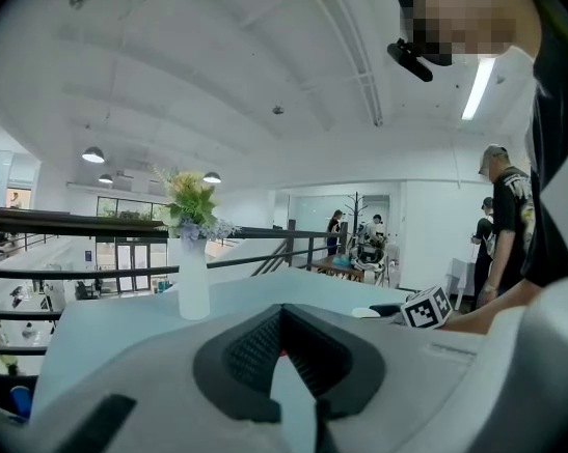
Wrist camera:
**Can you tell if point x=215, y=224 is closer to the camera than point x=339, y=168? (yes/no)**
Yes.

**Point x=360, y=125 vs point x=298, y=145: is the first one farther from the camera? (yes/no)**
No.

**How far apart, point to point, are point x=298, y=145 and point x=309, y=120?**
0.71 m.

